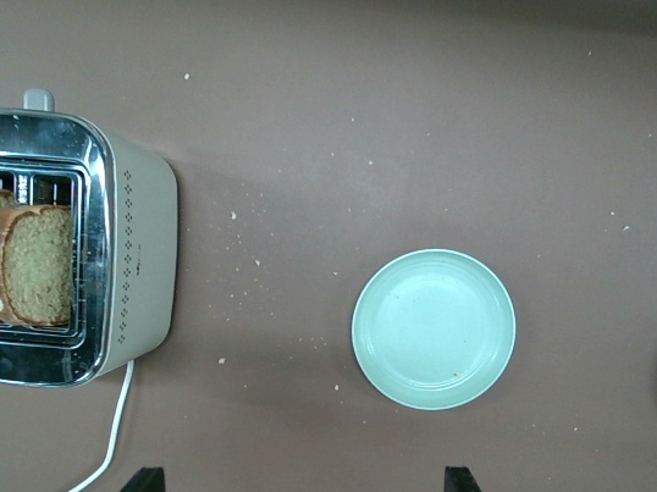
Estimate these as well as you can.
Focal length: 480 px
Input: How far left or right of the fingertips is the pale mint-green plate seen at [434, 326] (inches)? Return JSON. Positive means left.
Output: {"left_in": -5.2}
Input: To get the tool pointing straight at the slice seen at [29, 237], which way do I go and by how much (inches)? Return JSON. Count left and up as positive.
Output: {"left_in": 9.7, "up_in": 3.6}
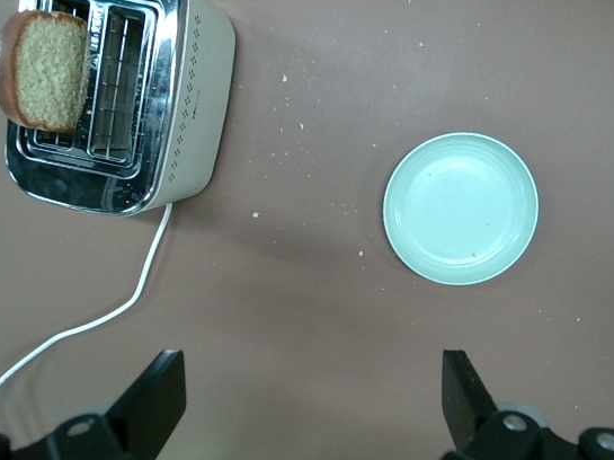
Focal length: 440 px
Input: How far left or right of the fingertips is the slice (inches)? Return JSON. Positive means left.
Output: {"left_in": 9.9}
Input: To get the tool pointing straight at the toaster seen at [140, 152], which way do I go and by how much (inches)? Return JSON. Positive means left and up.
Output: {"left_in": 7.0, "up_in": 3.1}
